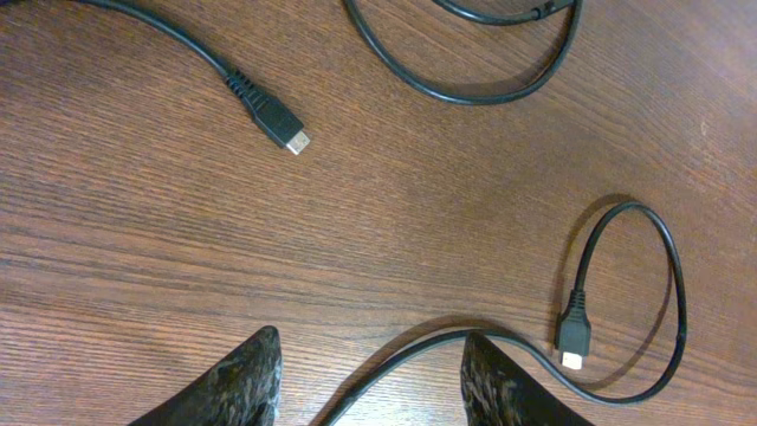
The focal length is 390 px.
Question: Length of the black plug at pixel (574, 327) (longest side)?
A: 4.6 in
B: 2.1 in
C: 9.9 in
D: 1.0 in
Answer: B

Question: What width must the gripper clear to close on the black plug at pixel (574, 327)?
A: 0.8 in
B: 0.4 in
Answer: A

